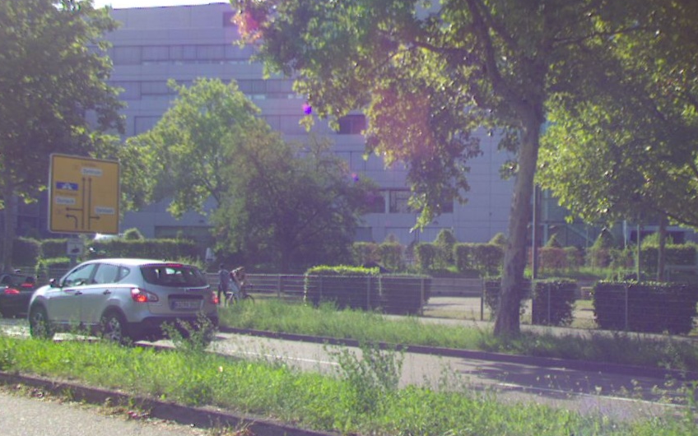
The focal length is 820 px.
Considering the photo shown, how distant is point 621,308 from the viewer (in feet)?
74.9

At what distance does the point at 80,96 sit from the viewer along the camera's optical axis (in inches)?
1352

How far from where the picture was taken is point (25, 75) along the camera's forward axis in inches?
1200

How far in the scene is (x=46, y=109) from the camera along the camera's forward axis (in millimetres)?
34315

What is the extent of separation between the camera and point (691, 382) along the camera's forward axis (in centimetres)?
1192

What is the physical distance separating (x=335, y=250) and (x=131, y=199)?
20588 mm

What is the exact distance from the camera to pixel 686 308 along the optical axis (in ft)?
70.9

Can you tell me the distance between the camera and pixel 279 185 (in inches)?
1708

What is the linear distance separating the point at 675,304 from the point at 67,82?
2383cm

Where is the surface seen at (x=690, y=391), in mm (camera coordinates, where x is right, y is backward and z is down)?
(4506, -10529, 2232)

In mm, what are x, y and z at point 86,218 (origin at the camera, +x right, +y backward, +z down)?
(-9233, -29779, 37)

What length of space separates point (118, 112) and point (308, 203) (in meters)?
11.3

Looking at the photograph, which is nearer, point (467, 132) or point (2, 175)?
point (467, 132)

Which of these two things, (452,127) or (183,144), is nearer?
(452,127)

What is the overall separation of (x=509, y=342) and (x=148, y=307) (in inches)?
253

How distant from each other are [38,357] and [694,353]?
30.3 feet

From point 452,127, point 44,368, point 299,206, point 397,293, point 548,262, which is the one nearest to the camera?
point 44,368

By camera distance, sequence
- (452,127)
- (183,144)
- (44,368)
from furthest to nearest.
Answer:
(183,144) → (452,127) → (44,368)

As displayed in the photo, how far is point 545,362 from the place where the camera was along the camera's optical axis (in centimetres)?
1372

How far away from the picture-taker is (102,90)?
34.4 m

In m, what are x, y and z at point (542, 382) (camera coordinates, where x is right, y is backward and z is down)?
(2.71, -11.26, 2.24)

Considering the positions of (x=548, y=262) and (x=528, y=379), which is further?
(x=548, y=262)

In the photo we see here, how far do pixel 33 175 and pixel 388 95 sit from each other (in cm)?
1931
